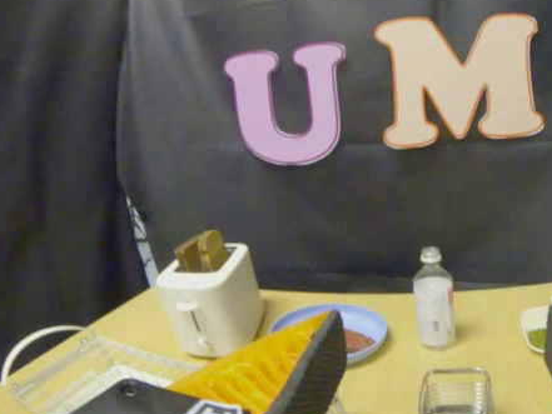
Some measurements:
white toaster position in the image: (210, 300)
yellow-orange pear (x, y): can't see any yellow-orange pear
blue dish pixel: (376, 325)
